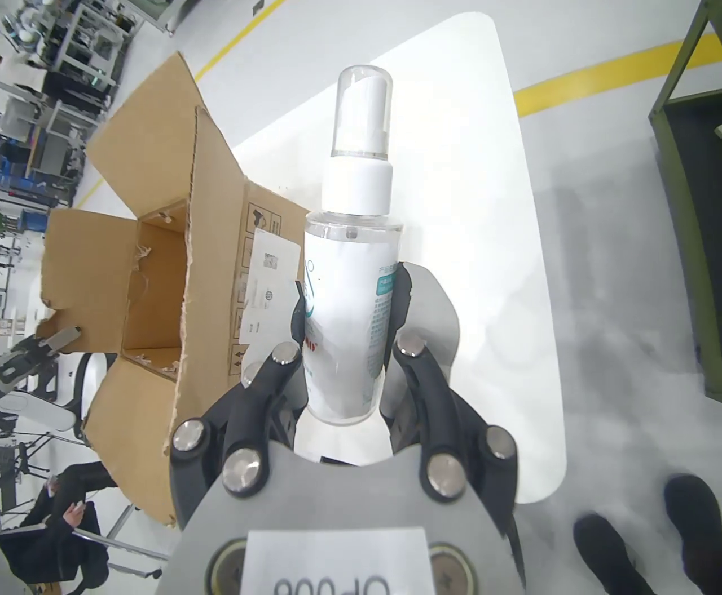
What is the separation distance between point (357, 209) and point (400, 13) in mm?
1615

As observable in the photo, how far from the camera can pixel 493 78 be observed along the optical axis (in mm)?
311

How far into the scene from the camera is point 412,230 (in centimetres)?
34.6

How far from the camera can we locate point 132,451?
28.2cm

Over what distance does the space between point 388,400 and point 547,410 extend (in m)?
0.243

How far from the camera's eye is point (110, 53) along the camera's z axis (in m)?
3.615

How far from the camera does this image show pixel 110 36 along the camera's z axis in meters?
3.520

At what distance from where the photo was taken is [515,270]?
0.277 metres

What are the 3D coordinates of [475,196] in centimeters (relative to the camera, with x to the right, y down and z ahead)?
(14.4, -10.3, 30.9)

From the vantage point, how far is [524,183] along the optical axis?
28.2 cm

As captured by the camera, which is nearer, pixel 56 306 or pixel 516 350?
pixel 516 350

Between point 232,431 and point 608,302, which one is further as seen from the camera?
point 608,302

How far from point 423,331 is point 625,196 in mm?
896

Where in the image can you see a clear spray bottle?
[352,271]

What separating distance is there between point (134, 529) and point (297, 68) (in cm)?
333.4

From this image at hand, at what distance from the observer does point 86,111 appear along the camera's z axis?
3679 millimetres

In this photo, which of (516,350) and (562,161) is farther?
(562,161)

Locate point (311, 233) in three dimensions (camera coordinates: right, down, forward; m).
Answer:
(-0.015, -0.019, 0.101)
